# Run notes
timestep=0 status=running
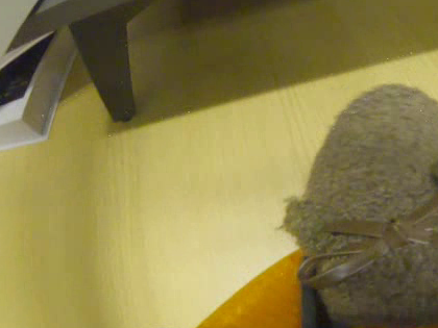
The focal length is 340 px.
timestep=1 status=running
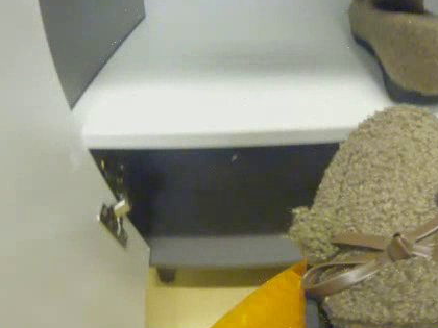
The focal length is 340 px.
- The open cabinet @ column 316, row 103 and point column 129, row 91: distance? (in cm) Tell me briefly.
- About 16.9 centimeters apart.
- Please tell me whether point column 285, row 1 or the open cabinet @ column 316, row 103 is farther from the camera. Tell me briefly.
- Probably point column 285, row 1.
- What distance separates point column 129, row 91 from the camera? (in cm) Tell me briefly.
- Looks like 29.5 centimeters.
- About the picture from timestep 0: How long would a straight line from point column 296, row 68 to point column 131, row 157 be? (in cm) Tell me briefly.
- Somewhere around 14.0 centimeters.
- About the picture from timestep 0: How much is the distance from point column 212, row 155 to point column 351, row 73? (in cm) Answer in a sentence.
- My estimate is 11.6 centimeters.
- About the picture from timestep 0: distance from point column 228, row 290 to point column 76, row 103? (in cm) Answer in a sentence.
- I'd say 22.1 centimeters.
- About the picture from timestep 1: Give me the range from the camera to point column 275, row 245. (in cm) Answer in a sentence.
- The depth is 39.4 centimeters.
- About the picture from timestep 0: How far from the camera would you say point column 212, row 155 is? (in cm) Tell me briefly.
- About 21.6 centimeters from the camera.
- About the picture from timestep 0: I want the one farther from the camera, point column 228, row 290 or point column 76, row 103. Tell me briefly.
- point column 76, row 103
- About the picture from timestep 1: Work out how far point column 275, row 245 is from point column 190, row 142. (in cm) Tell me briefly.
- Roughly 21.3 centimeters in a straight line.
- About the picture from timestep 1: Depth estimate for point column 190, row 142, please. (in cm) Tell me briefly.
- Maybe 24.9 centimeters.
